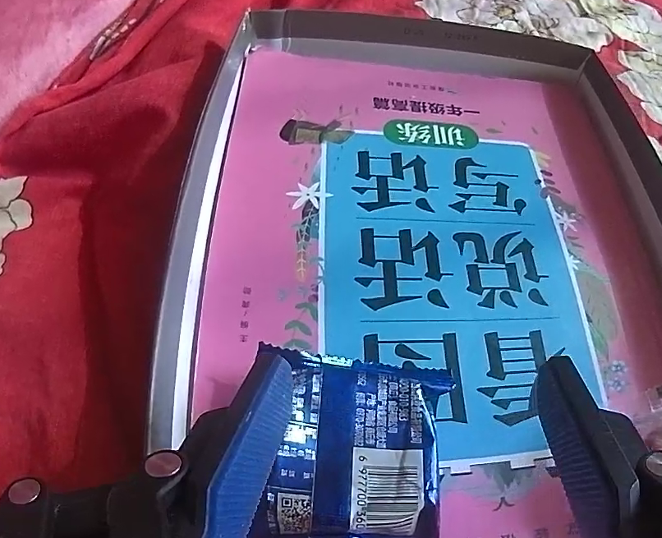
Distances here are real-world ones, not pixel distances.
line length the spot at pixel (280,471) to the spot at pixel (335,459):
1.7 cm.
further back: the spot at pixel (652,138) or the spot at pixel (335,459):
The spot at pixel (652,138).
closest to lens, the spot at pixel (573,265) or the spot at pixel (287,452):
The spot at pixel (287,452).
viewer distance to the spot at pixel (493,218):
22.9 cm.
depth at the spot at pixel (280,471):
14.1 cm.
